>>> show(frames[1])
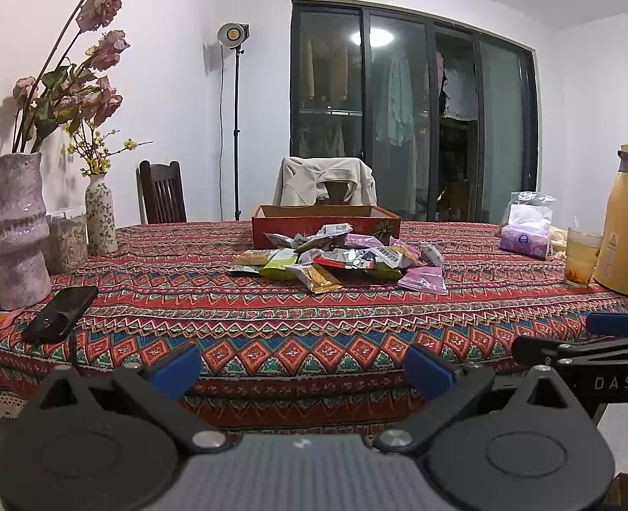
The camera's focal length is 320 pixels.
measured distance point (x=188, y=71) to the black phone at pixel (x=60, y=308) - 1.61 meters.
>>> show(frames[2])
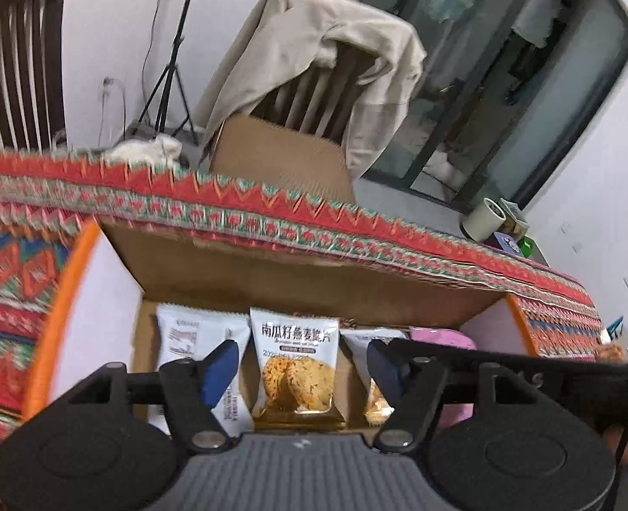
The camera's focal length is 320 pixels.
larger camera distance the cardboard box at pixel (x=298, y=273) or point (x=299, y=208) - Point (x=299, y=208).
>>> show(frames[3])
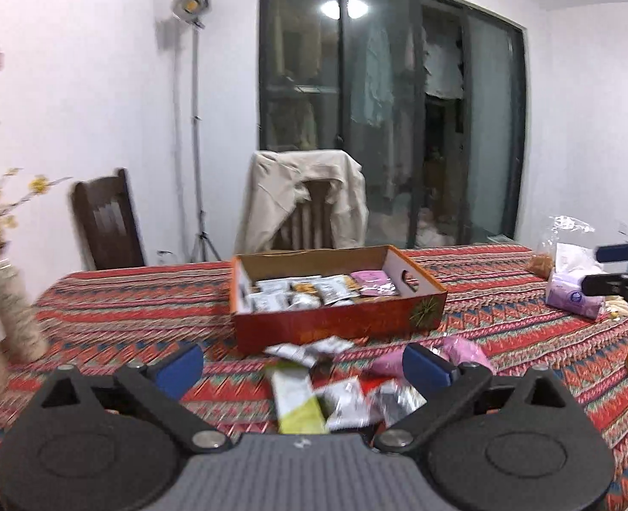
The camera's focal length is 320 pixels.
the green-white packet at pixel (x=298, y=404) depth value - 0.32 meters.
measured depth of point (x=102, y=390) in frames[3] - 0.08 meters.
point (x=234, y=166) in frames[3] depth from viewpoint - 1.86 meters.
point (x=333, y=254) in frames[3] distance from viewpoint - 0.65 meters.
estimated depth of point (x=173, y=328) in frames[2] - 0.18 meters.
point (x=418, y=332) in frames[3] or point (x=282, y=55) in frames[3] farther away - Point (x=282, y=55) in frames[3].
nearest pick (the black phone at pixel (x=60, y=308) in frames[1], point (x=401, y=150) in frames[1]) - The black phone at pixel (x=60, y=308) in frames[1].
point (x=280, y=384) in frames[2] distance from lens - 0.18 meters.
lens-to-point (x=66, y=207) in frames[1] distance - 0.61 meters.
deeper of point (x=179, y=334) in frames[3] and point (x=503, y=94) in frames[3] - Point (x=503, y=94) in frames[3].
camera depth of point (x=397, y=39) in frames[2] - 0.73 meters.
